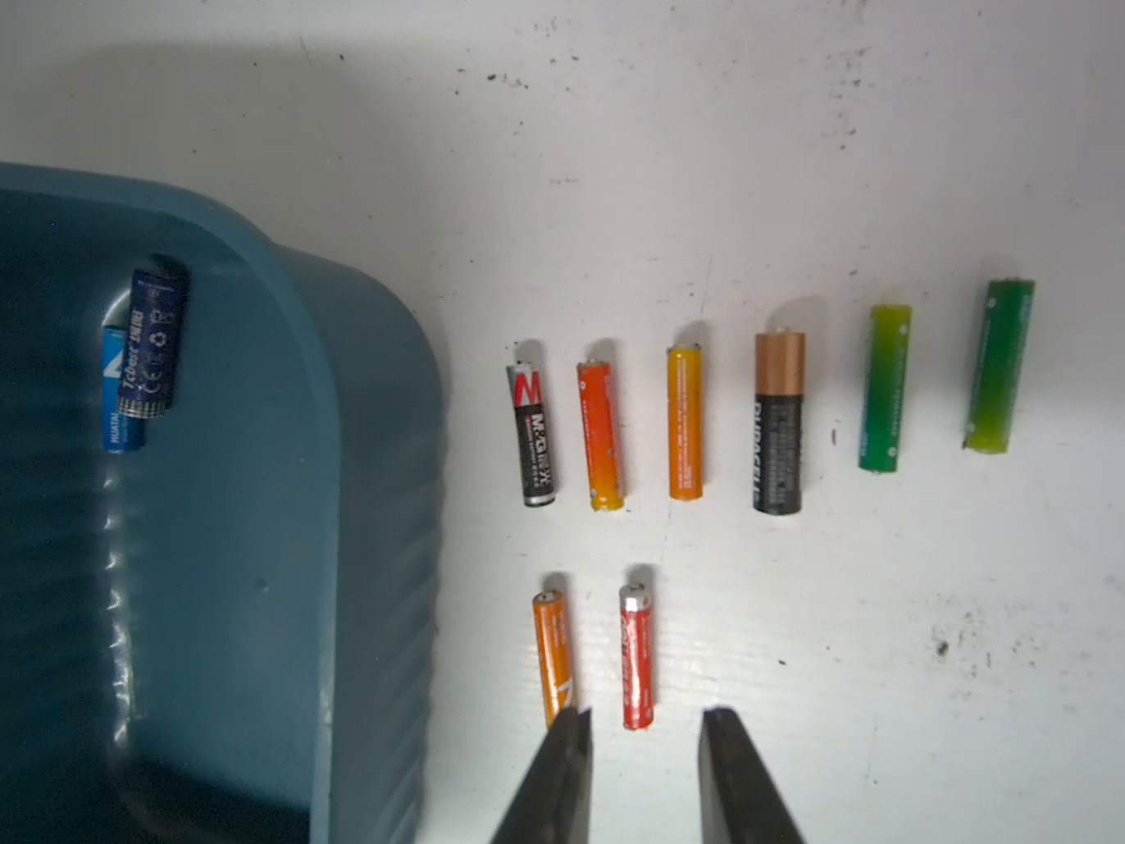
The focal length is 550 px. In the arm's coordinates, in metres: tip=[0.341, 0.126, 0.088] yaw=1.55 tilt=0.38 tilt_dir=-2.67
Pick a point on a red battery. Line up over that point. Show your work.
Red battery: at (632, 596)
Spot straight below the gripper: (680, 563)
Error right in the picture ≈ -0.014 m
Error up in the picture ≈ -0.008 m
Picture right, in the arm's axes = (cos(yaw), sin(yaw)) = (cos(1.55), sin(1.55)) = (0.021, 1.000)
Picture up, in the arm's axes = (-sin(yaw), cos(yaw)) = (-1.000, 0.021)
Move = error right × picture right + error up × picture up = -0.014 × (0.021, 1.000) + (-0.008) × (-1.000, 0.021) = (0.008, -0.014) m
Target = tip + move = (0.341, 0.126) + (0.008, -0.014) = (0.349, 0.112) m
Distance to move = √(0.008² + (-0.014)²) = 0.016 m
Lined up before moving (within 0.02 m)? 0.016 < 0.02, so yes
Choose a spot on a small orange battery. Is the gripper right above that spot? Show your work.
Small orange battery: at (594, 374)
Spot straight below the gripper: (680, 563)
Error right in the picture ≈ -0.026 m
Error up in the picture ≈ 0.055 m
Picture right, in the arm's axes = (cos(yaw), sin(yaw)) = (cos(1.55), sin(1.55)) = (0.021, 1.000)
Picture up, in the arm's axes = (-sin(yaw), cos(yaw)) = (-1.000, 0.021)
Move = error right × picture right + error up × picture up = -0.026 × (0.021, 1.000) + 0.055 × (-1.000, 0.021) = (-0.056, -0.025) m
Target = tip + move = (0.341, 0.126) + (-0.056, -0.025) = (0.285, 0.101) m
Distance to move = √((-0.056)² + (-0.025)²) = 0.061 m
Lined up (within 0.02 m)? 0.061 ≥ 0.02, so no
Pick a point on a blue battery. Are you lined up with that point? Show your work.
Blue battery: at (157, 289)
Spot straight below the gripper: (680, 563)
Error right in the picture ≈ -0.176 m
Error up in the picture ≈ 0.079 m
Picture right, in the arm's axes = (cos(yaw), sin(yaw)) = (cos(1.55), sin(1.55)) = (0.021, 1.000)
Picture up, in the arm's axes = (-sin(yaw), cos(yaw)) = (-1.000, 0.021)
Move = error right × picture right + error up × picture up = -0.176 × (0.021, 1.000) + 0.079 × (-1.000, 0.021) = (-0.083, -0.174) m
Target = tip + move = (0.341, 0.126) + (-0.083, -0.174) = (0.258, -0.048) m
Distance to move = √((-0.083)² + (-0.174)²) = 0.193 m
Lined up (within 0.02 m)? 0.193 ≥ 0.02, so no
